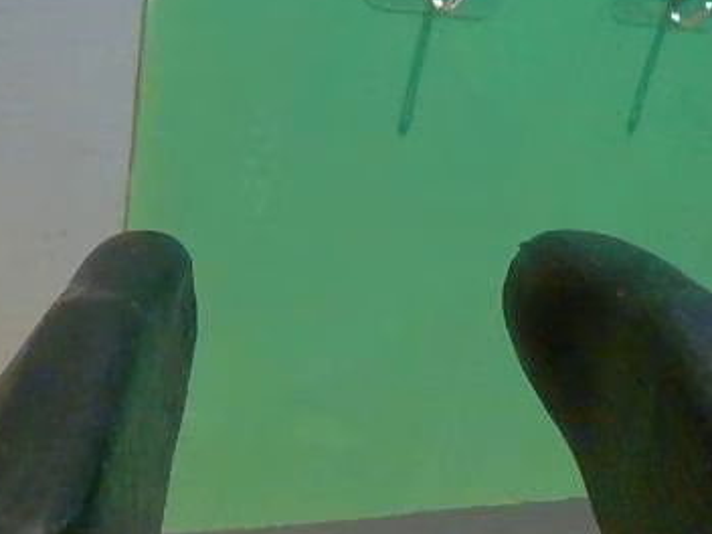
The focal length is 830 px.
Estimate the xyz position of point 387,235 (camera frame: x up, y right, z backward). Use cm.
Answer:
(1.3, 1.2, -33.5)

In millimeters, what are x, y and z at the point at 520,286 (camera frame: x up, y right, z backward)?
(-2, 20, -102)

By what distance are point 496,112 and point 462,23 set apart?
0.140ft

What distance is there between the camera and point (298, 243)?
32.3 centimetres

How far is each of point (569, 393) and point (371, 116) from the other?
0.218 metres

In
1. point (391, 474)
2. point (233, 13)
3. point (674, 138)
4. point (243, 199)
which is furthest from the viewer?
point (391, 474)

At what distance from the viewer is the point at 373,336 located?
367 millimetres

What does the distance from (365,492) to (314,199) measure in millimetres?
186

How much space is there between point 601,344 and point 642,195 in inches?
12.03

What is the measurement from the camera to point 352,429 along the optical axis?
0.400m

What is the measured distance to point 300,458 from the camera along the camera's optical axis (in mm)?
401

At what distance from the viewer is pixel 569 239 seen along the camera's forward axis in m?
0.096

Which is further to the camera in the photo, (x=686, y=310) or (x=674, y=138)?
(x=674, y=138)

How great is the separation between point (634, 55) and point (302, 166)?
0.451 feet

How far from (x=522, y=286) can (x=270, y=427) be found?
29.5 cm

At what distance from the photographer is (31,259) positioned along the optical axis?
0.977 ft

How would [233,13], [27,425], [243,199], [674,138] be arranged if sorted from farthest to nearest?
1. [674,138]
2. [243,199]
3. [233,13]
4. [27,425]

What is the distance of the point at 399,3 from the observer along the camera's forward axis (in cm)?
27.5

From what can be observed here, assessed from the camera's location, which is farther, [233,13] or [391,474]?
[391,474]

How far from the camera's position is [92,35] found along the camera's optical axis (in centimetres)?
25.2

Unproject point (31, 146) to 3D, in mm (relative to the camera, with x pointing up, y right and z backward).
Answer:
(41, -110, -269)

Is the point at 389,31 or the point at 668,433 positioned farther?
the point at 389,31

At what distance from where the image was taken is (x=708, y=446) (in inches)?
2.66
